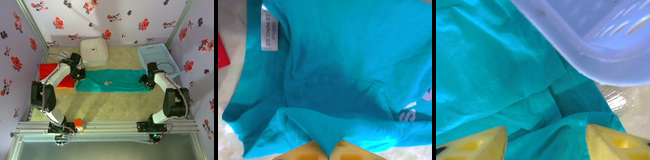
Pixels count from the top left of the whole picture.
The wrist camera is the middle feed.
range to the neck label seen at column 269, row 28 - 15 centimeters
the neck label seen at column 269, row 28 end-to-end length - 4 centimeters
